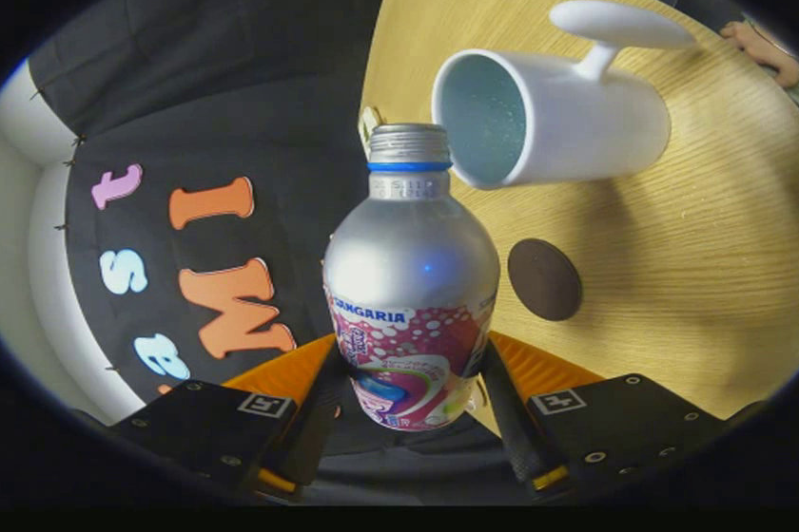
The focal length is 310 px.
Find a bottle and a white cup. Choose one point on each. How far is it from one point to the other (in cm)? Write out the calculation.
Bottle: at (409, 259), depth ≈ 9.0 cm
White cup: at (553, 119), depth ≈ 8.1 cm
Offset in the image plane ≈ 6.5 cm
Depth offset = 9.0 − 8.1 = 0.9 cm
Total distance = √(offset in the image plane² + depth offset²) = √(6.5² + 0.9²) = 6.6 cm
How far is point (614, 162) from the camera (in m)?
0.099
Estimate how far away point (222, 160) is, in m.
0.588
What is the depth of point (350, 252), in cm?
9.6
